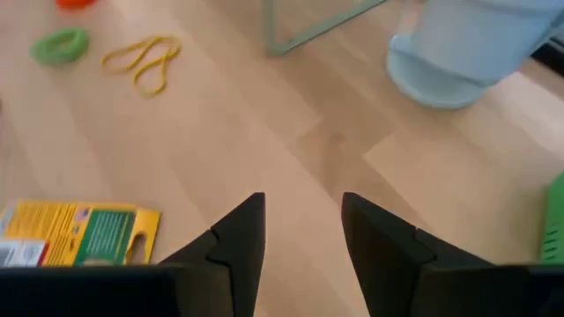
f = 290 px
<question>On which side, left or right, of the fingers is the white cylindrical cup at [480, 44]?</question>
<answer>Right</answer>
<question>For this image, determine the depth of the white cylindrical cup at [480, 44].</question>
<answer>~21.1 cm</answer>
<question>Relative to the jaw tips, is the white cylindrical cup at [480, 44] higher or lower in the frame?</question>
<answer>Higher</answer>
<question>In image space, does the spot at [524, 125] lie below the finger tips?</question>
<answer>No</answer>
